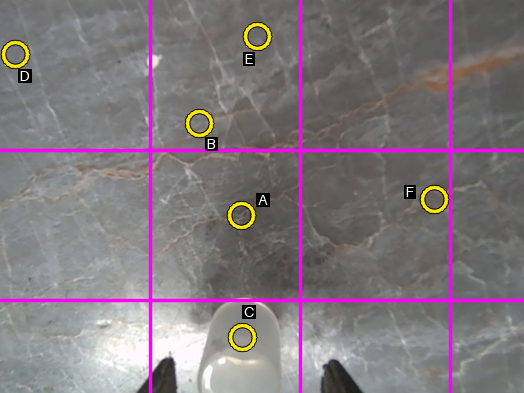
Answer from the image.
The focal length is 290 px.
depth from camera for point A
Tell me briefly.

Estimated at 0.098 meters.

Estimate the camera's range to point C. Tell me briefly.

0.084 meters or so.

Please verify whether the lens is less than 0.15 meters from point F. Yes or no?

Yes.

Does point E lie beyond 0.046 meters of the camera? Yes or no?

Yes.

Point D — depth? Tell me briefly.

0.089 meters from the camera.

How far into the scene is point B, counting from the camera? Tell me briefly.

Depth: 0.092 meters.

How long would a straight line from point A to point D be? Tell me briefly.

roughly 0.085 meters

